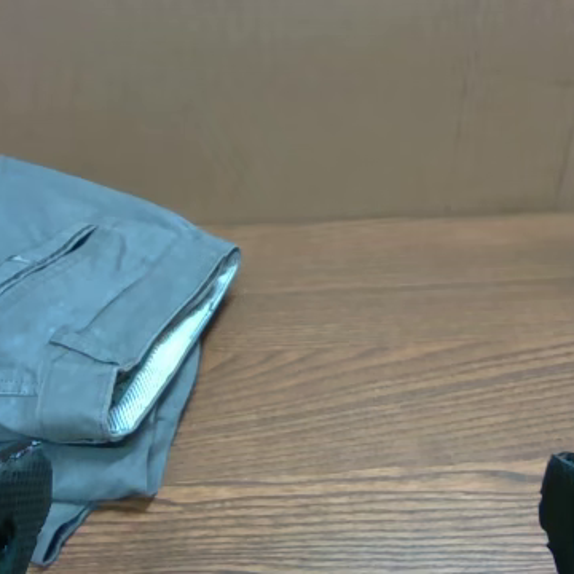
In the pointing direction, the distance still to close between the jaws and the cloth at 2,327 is 19.2 cm.
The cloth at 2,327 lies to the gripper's left.
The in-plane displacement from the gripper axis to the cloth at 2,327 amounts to 17.6 cm to the left and 8.3 cm down.
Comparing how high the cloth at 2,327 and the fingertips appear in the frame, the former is higher.
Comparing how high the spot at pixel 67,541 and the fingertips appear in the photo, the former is lower.
